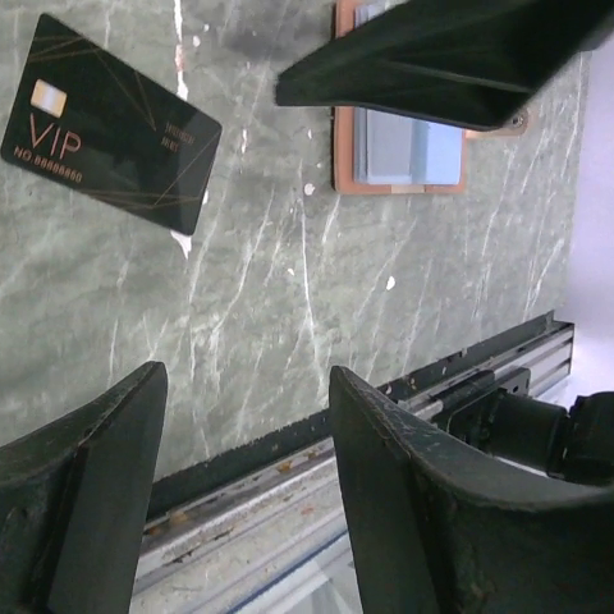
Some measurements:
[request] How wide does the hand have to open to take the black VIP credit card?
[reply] 2.1 inches
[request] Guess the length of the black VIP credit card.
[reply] 3.3 inches
